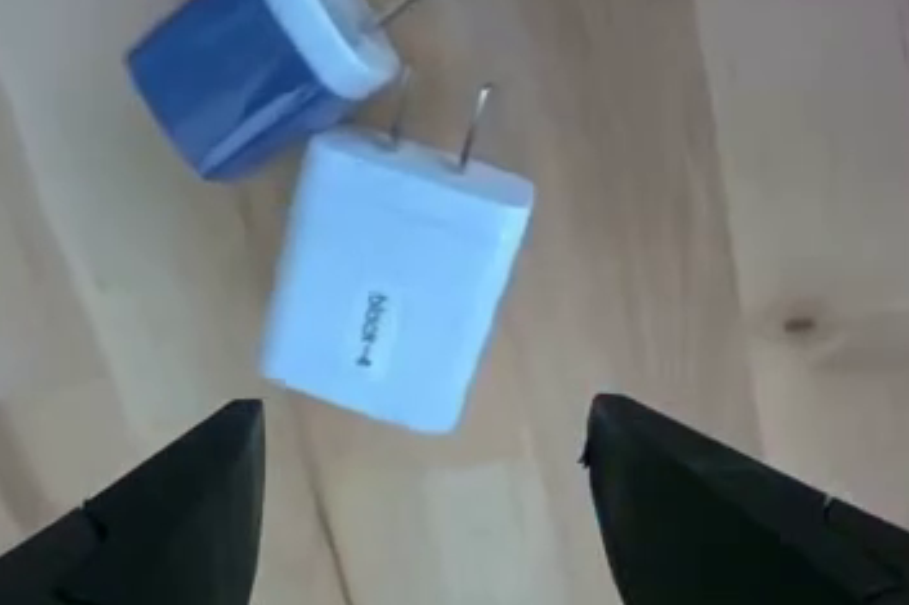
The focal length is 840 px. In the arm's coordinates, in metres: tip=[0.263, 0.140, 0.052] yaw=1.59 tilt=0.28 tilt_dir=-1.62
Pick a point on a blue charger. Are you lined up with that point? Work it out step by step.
Blue charger: at (269, 57)
Spot straight below the gripper: (489, 344)
Error right in the image ≈ -0.036 m
Error up in the image ≈ 0.047 m
Image right, in the arm's axes = (cos(yaw), sin(yaw)) = (cos(1.59), sin(1.59)) = (-0.019, 1.000)
Image up, in the arm's axes = (-sin(yaw), cos(yaw)) = (-1.000, -0.019)
Move = error right × image right + error up × image up = -0.036 × (-0.019, 1.000) + 0.047 × (-1.000, -0.019) = (-0.046, -0.037) m
New position = tip + move = (0.263, 0.140) + (-0.046, -0.037) = (0.217, 0.103) m
Length of the move = √((-0.046)² + (-0.037)²) = 0.059 m
Lined up (within 0.02 m)? 0.059 ≥ 0.02, so no
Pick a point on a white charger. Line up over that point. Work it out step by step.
White charger: at (405, 214)
Spot straight below the gripper: (489, 344)
Error right in the image ≈ -0.015 m
Error up in the image ≈ 0.022 m
Image right, in the arm's axes = (cos(yaw), sin(yaw)) = (cos(1.59), sin(1.59)) = (-0.019, 1.000)
Image up, in the arm's axes = (-sin(yaw), cos(yaw)) = (-1.000, -0.019)
Move = error right × image right + error up × image up = -0.015 × (-0.019, 1.000) + 0.022 × (-1.000, -0.019) = (-0.022, -0.015) m
New position = tip + move = (0.263, 0.140) + (-0.022, -0.015) = (0.241, 0.125) m
Length of the move = √((-0.022)² + (-0.015)²) = 0.027 m
Lined up to begin with (within 0.02 m)? 0.027 ≥ 0.02, so no
